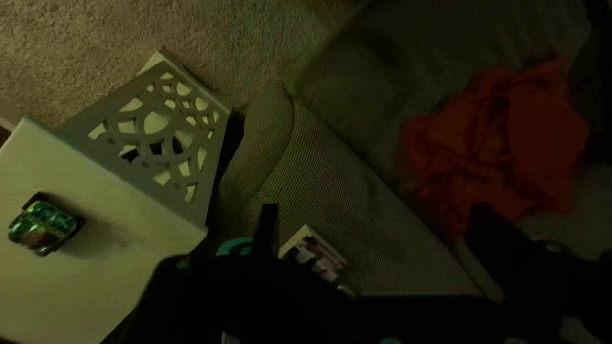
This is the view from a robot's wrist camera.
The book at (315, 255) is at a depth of 59.3 cm.
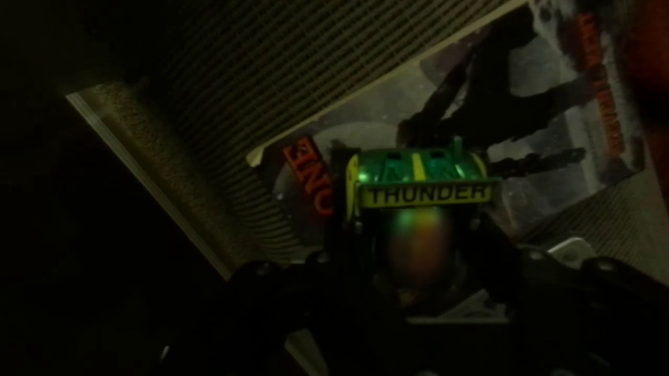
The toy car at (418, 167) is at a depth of 14.7 cm.
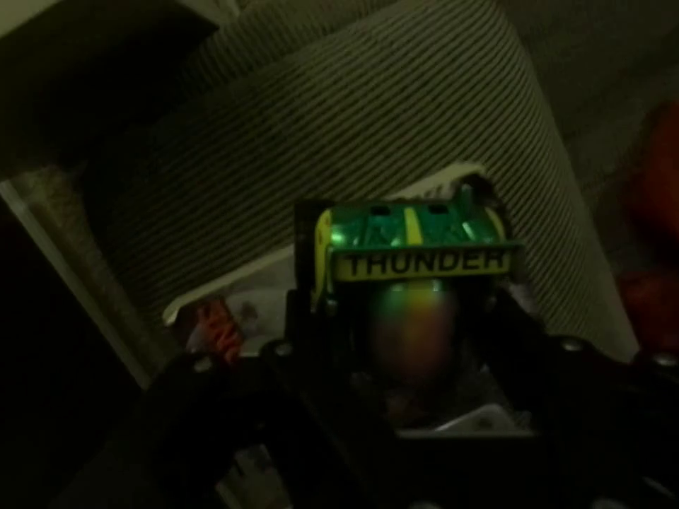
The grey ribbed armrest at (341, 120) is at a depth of 27.5 cm.
